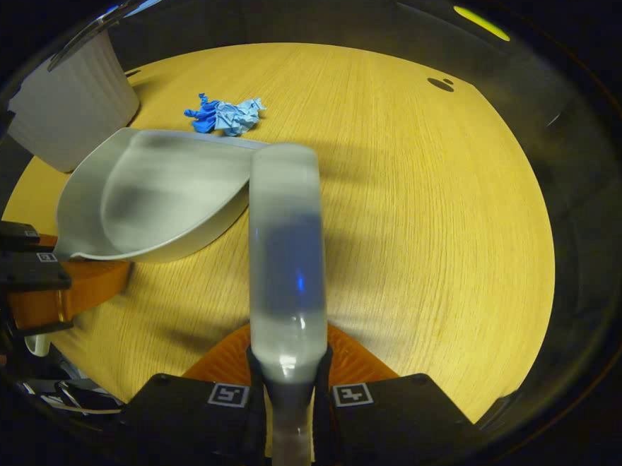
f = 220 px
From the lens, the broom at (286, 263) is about 0.093 meters away.
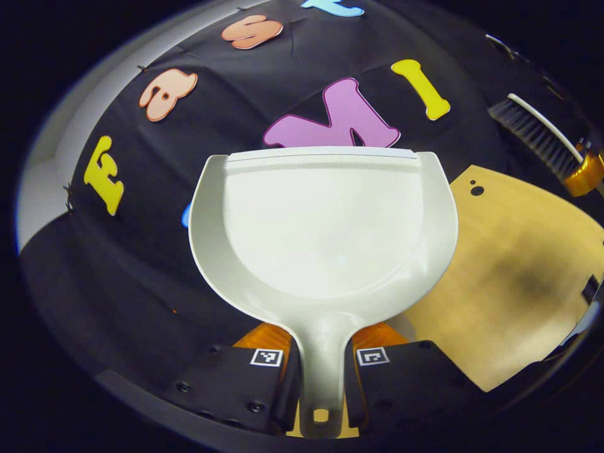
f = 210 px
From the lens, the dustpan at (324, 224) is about 0.168 meters away.
